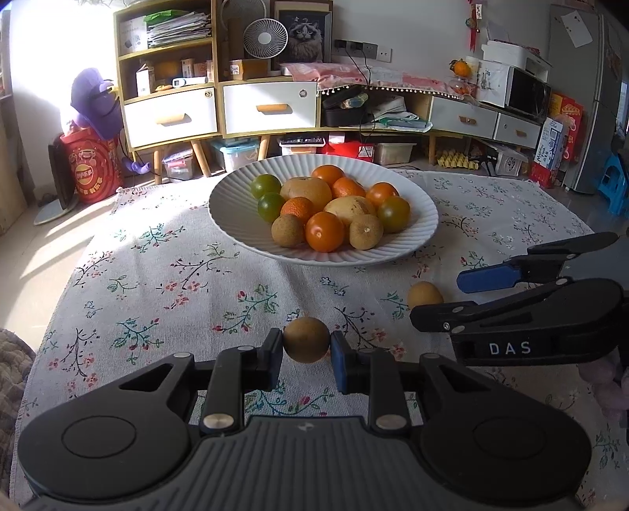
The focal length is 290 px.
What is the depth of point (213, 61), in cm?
81.1
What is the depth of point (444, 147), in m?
1.33
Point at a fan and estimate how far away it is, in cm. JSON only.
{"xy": [264, 39], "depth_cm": 87.2}
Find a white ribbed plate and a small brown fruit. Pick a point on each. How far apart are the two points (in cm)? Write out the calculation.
White ribbed plate: at (417, 231), depth ≈ 22.5 cm
Small brown fruit: at (306, 340), depth ≈ 13.8 cm
Gap in the image plane ≈ 11.1 cm
Depth gap = 22.5 − 13.8 = 8.7 cm
Distance = √(gap in the image plane² + depth gap²) = √(11.1² + 8.7²) = 14.1 cm
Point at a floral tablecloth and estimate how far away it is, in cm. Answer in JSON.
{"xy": [177, 283], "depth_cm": 21.2}
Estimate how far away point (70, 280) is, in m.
0.21
